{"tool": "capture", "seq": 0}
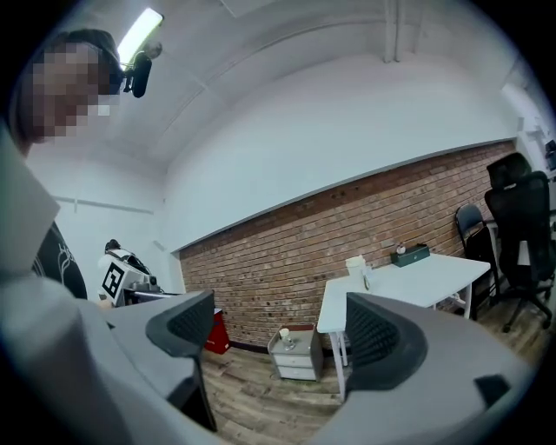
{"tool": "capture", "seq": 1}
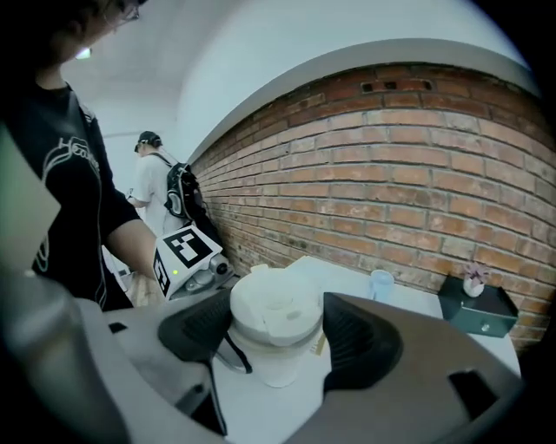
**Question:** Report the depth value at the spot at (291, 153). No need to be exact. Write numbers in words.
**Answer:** Four hundred ninety-three millimetres

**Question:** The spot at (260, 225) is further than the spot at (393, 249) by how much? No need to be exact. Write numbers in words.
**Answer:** Four hundred ten millimetres

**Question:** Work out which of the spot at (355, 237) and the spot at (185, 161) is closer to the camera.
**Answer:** The spot at (355, 237)

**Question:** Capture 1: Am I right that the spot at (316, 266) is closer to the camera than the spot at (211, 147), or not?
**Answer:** Yes

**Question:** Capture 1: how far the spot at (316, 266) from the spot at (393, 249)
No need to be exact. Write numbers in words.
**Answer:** Two hundred sixty-six millimetres

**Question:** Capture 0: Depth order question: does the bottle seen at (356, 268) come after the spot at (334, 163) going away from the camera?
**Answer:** No

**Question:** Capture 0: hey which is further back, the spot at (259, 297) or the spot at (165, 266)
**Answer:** The spot at (165, 266)

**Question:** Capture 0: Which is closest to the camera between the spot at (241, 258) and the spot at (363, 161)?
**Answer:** The spot at (363, 161)

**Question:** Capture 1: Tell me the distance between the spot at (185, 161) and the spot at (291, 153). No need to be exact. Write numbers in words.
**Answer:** One thousand three hundred nine millimetres

